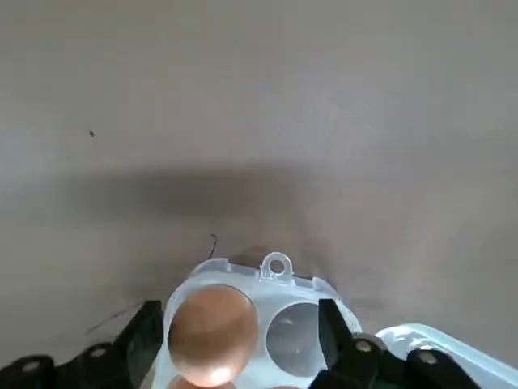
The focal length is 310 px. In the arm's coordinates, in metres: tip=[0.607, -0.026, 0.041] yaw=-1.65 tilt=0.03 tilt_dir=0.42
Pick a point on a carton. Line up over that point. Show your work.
Carton: pixel (267, 324)
Where the gripper would land: (242, 305)
Error right in the picture ≈ 0.012 m
Error up in the picture ≈ -0.012 m
Picture right, in the arm's axes = (cos(yaw), sin(yaw)) = (cos(-1.65), sin(-1.65)) = (-0.079, -0.997)
Picture up, in the arm's axes = (-sin(yaw), cos(yaw)) = (0.997, -0.079)
Move = error right × picture right + error up × picture up = 0.012 × (-0.079, -0.997) + (-0.012) × (0.997, -0.079) = (-0.013, -0.011) m
Goal = tip + move = (0.607, -0.026) + (-0.013, -0.011) = (0.594, -0.037) m
Distance to move = √((-0.013)² + (-0.011)²) = 0.017 m
Lined up already (within 0.02 m)? 0.017 < 0.02, so yes
